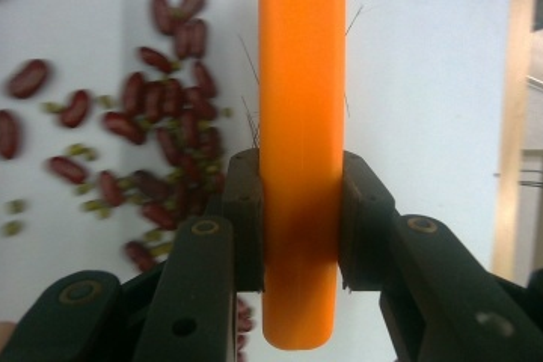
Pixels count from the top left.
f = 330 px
Distance to the camera of the orange handle, compared with the red bean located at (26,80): closer.
Since the red bean won't move, the orange handle must go to the left in the image to meet it.
